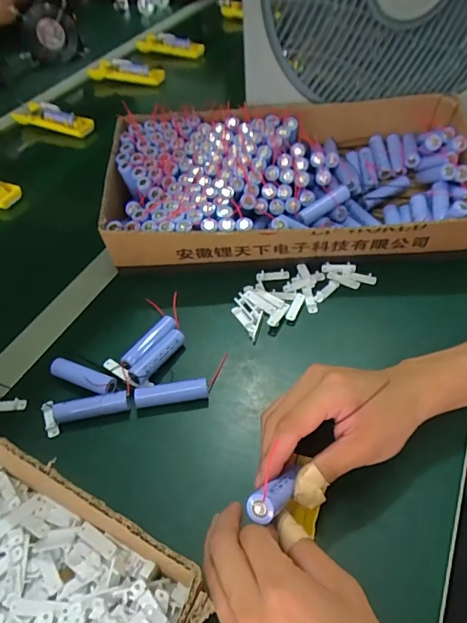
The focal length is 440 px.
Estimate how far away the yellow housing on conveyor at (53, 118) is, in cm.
79.8
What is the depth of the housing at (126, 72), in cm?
91.8
